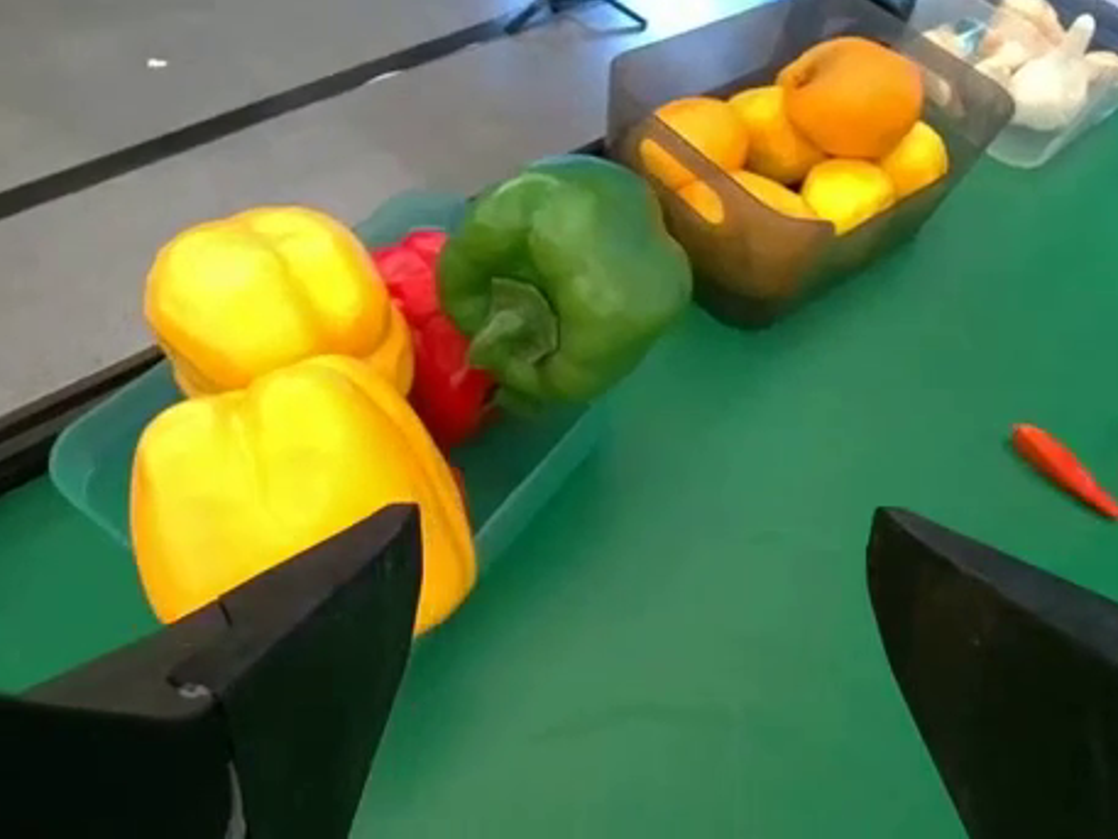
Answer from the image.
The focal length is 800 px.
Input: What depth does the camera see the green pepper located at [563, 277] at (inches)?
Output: approximately 9.2 inches
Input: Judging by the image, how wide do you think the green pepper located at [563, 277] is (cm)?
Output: approximately 7.3 centimetres
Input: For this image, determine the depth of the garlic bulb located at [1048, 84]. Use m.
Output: approximately 0.499 metres
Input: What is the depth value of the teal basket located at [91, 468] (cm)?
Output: approximately 24.6 centimetres
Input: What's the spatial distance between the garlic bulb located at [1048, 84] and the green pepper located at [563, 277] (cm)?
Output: approximately 43.7 centimetres
